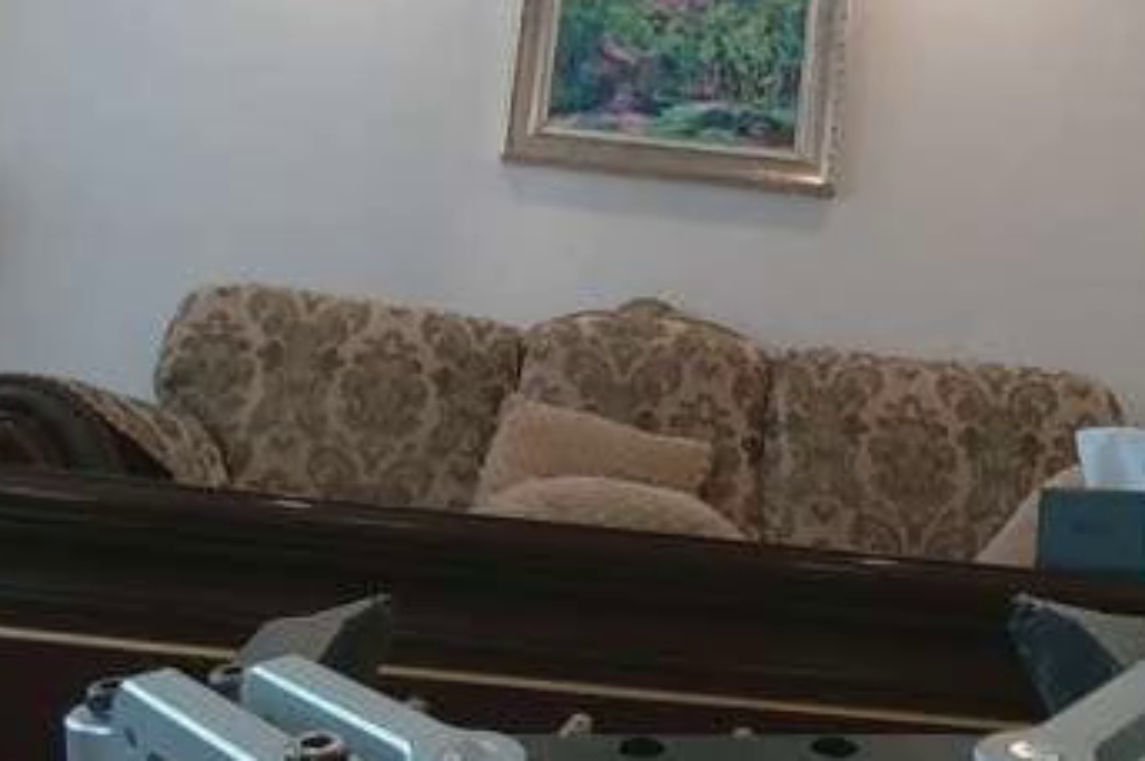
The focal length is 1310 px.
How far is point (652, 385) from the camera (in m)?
2.76
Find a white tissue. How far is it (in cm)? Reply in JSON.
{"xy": [1119, 462], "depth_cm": 131.7}
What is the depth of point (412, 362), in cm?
274.5
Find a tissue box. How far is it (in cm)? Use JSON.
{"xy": [1119, 532], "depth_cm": 123.4}
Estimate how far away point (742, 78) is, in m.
3.18
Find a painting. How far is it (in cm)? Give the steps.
Pixel: (682, 38)
Endpoints: (522, 31), (840, 66)
Span in pixels = √((840 − 522)² + (66 − 31)²) = 320 px
Actual span ≈ 77.9 cm
Distance from the camera = focal length × actual span ÷ span in pixels = 1310 × 77.9 ÷ 320 = 318.9 cm
